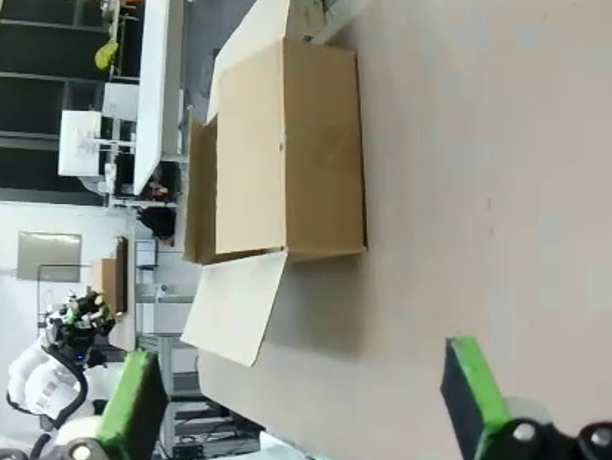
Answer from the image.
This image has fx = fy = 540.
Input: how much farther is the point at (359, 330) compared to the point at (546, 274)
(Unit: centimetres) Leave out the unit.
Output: 24.1
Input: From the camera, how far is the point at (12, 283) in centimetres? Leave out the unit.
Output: 537.2
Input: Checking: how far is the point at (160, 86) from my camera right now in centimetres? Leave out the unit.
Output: 195.2
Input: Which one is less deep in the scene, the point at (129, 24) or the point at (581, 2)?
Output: point at (581, 2)
